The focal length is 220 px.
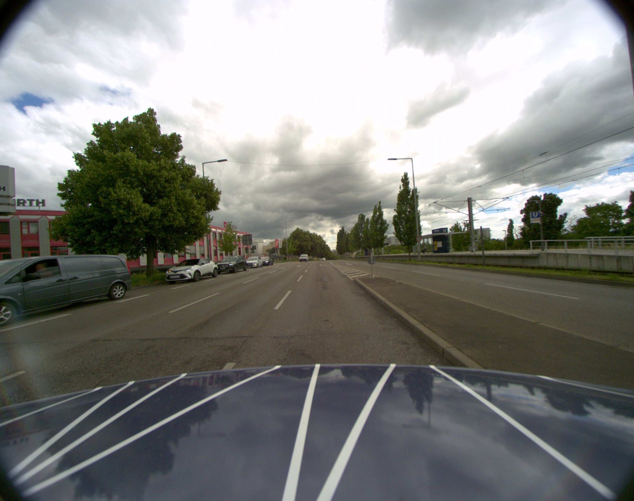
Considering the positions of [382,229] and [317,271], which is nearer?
[317,271]

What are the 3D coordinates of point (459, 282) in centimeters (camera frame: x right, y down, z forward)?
(663, 140, 1048)

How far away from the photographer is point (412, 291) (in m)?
8.00

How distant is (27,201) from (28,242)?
4770mm

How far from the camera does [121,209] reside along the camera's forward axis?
11903 millimetres

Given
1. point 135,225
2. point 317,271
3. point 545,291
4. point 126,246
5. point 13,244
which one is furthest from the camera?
point 13,244

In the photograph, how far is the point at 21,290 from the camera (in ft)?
20.1

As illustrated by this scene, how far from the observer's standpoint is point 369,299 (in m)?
7.45

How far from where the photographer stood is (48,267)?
7286 millimetres

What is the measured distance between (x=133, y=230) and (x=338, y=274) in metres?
12.9

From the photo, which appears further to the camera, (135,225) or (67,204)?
(67,204)

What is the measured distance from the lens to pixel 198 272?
1455cm

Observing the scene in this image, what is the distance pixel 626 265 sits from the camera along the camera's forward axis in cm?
1222

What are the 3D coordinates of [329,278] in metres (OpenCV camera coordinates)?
(0.69, 1.58, 14.17)

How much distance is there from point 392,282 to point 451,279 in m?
3.70

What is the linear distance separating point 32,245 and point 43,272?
95.5 ft

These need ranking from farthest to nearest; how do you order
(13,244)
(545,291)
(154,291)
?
1. (13,244)
2. (154,291)
3. (545,291)

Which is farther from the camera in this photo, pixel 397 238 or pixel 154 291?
pixel 397 238

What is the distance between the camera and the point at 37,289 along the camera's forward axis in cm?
643

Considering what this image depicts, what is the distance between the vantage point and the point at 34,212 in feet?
82.4

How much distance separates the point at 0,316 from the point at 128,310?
2.49 meters

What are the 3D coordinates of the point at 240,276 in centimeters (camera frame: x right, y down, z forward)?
(-610, 185, 1750)

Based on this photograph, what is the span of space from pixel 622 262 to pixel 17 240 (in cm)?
5101
